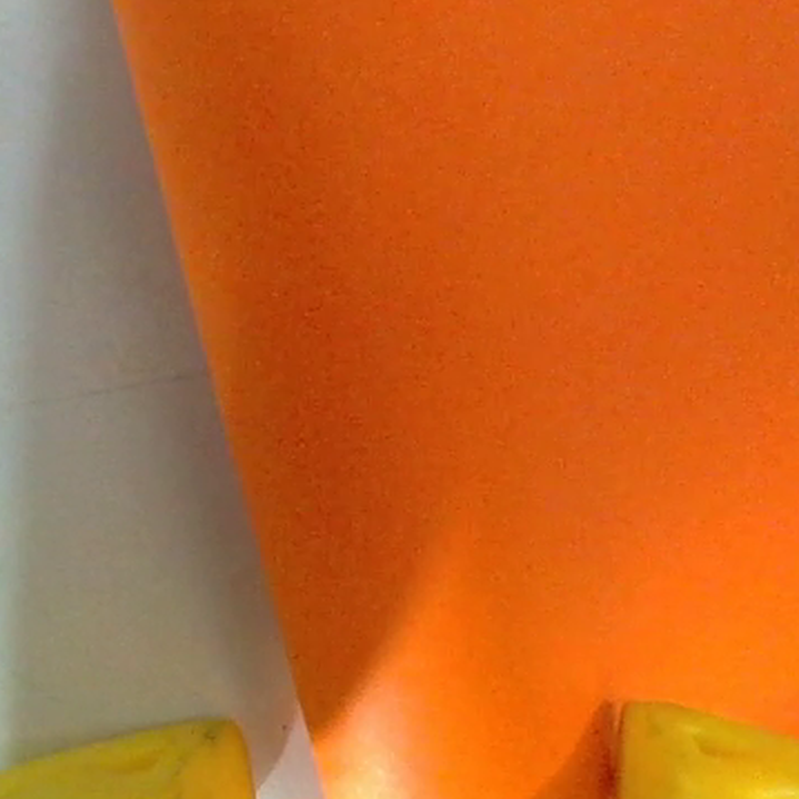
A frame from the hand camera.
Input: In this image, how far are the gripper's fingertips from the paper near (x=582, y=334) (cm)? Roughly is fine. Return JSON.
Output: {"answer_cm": 5}
